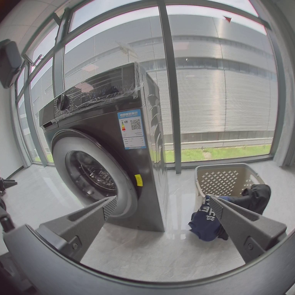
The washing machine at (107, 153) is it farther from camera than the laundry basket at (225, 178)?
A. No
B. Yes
A
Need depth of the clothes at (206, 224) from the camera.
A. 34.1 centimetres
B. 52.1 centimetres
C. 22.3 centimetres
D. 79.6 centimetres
A
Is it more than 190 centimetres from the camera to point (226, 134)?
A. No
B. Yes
A
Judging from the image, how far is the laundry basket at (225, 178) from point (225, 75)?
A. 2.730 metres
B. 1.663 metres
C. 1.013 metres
C
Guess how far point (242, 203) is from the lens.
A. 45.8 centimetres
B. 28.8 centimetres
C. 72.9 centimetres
B
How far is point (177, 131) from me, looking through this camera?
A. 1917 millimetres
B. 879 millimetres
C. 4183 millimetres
B
